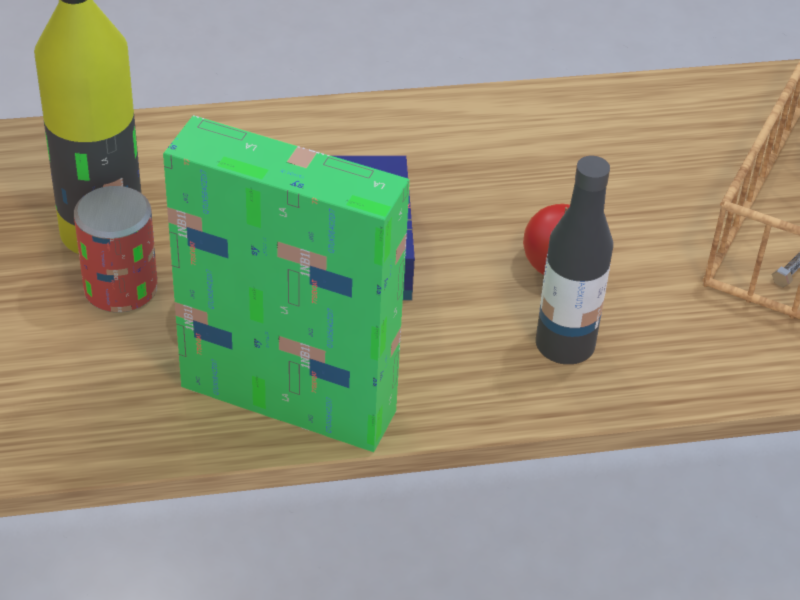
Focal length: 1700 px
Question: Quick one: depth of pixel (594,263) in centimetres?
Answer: Pixel (594,263) sits 157 centimeters from the camera.

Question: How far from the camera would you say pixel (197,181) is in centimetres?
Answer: The camera depth at pixel (197,181) is 143 centimeters.

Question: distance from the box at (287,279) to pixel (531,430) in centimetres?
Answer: The actual distance between the box at (287,279) and pixel (531,430) is close to 30 centimeters.

